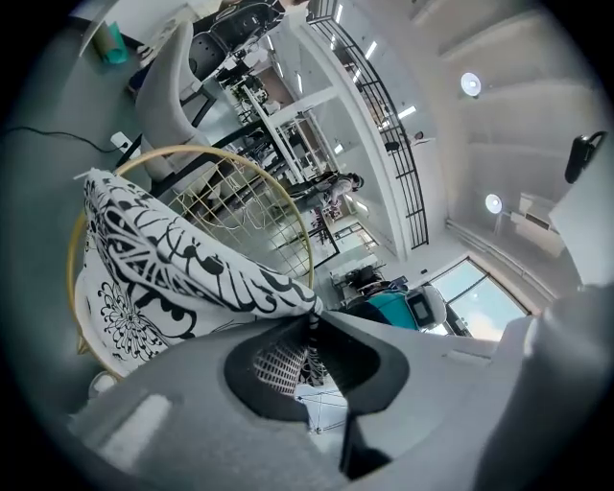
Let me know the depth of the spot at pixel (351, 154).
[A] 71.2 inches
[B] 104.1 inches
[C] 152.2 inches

[C] 152.2 inches

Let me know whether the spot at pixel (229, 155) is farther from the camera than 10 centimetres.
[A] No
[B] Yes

[B] Yes

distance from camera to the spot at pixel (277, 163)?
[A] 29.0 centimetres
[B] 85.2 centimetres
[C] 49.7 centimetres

[B] 85.2 centimetres

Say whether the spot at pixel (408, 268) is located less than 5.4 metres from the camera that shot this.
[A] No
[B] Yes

[B] Yes

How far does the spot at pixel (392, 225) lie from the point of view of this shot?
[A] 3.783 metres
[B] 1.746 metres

[A] 3.783 metres

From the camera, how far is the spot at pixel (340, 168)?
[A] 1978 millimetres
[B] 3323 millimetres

[B] 3323 millimetres

